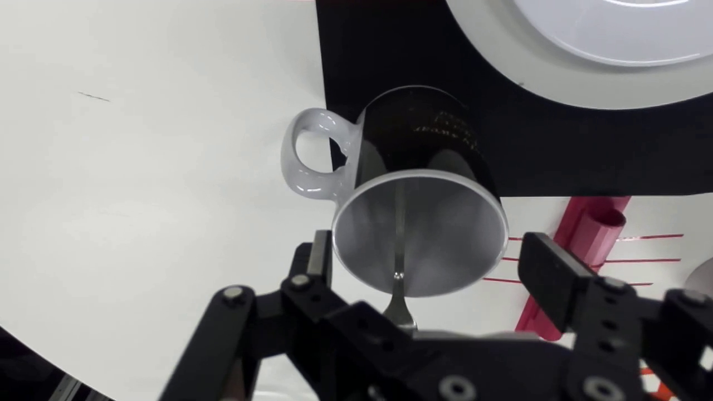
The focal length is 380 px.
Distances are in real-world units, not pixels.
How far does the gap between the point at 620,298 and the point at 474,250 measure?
102 mm

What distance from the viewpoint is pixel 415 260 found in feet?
0.74

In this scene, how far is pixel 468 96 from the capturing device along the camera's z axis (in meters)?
0.25

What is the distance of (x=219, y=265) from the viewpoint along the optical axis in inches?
14.55

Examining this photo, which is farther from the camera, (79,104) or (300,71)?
(79,104)

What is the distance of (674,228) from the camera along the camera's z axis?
31.0 centimetres

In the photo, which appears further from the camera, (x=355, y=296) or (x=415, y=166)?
(x=355, y=296)

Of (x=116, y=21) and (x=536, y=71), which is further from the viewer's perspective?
(x=116, y=21)

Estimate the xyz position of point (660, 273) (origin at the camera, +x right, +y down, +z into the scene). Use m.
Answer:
(0.279, 0.066, 0.343)

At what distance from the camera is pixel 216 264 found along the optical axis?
0.37 meters

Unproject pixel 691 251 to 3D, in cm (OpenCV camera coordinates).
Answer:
(28.9, 4.4, 32.4)

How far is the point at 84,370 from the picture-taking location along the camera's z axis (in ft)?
1.71

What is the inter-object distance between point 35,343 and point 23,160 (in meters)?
0.31

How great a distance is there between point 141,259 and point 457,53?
0.34 meters

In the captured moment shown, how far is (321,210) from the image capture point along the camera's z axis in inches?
12.53

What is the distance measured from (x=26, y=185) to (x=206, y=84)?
20.0 centimetres

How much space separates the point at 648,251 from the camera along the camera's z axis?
0.33m

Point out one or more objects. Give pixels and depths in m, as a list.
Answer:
- cup (429, 139): 0.190 m
- pink-red holder (596, 239): 0.286 m
- black table mat (378, 44): 0.232 m
- silver fork (399, 239): 0.224 m
